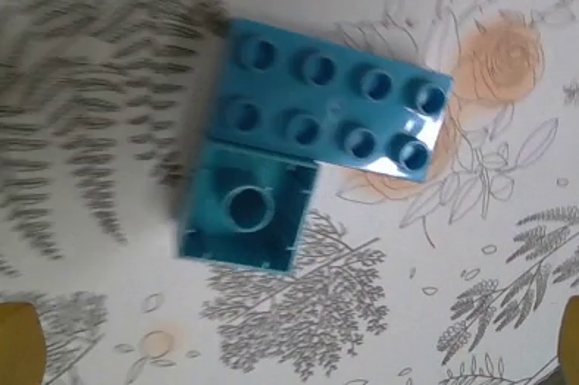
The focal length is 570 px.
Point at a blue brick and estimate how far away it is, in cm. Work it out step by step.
Location: (300, 96)
Endpoints: (222, 77), (439, 128)
Span in pixels = √((439 - 222)² + (128 - 77)²) = 223 px
Real span ≈ 6.2 cm
Depth = focal length · real span / span in pixels = 570 · 6.2 / 223 = 15.8 cm
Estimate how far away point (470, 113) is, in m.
0.185
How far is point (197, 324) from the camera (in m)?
0.175
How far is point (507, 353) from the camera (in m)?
0.204
